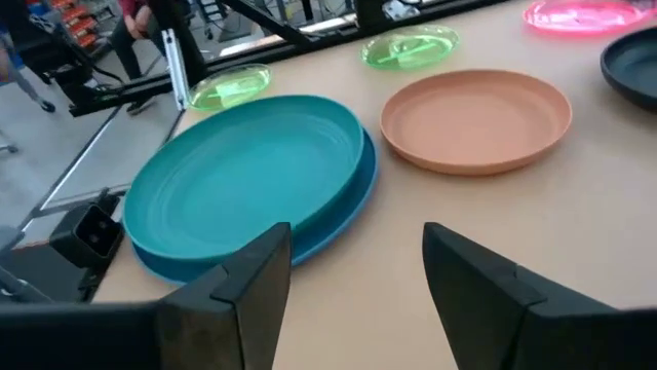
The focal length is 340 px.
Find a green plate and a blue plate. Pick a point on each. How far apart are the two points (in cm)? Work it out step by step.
Green plate: pixel (412, 47), depth ~ 53.1 cm
Blue plate: pixel (254, 170), depth ~ 37.0 cm
Difference across the image ~ 29.4 cm
Depth difference = 53.1 - 37.0 = 16.1 cm
Total distance = sqrt(difference across the image**2 + depth difference**2) = sqrt(29.4**2 + 16.1**2) = 33.5 cm
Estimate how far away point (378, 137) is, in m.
0.388
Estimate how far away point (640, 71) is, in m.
0.360
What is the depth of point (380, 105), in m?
0.438
